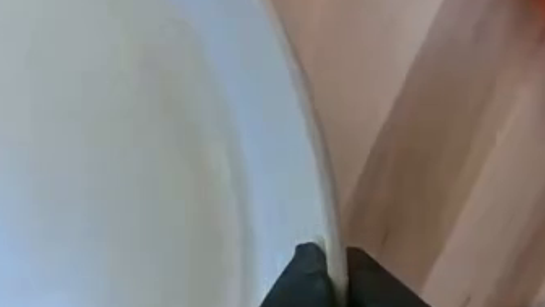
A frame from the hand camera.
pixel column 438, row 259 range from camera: 22cm
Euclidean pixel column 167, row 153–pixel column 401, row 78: 12cm
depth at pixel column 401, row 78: 22cm
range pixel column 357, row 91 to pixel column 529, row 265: 10cm
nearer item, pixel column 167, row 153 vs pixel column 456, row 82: pixel column 167, row 153
